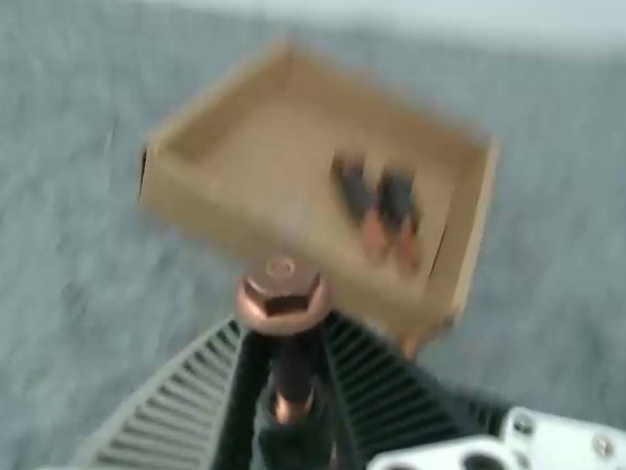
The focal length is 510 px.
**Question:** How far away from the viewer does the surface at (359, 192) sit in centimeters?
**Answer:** 26.6 cm

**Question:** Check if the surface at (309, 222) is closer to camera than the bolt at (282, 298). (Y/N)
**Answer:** N

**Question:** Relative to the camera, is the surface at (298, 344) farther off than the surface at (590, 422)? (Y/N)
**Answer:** N

